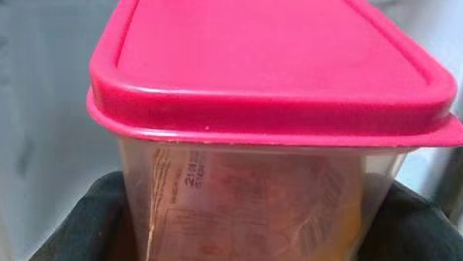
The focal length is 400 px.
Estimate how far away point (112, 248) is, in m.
0.07
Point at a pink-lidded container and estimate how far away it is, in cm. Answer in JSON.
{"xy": [264, 101], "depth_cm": 5.9}
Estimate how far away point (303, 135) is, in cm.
6.1
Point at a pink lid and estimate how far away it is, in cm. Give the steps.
Pixel: (215, 52)
Edges: (96, 47), (437, 63)
Span in the image = √((437 − 96)² + (63 − 47)²) = 341 px
Actual span ≈ 6.3 cm
Depth = focal length × actual span ÷ span in the image = 400 × 6.3 ÷ 341 = 7.4 cm
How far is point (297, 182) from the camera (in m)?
0.07
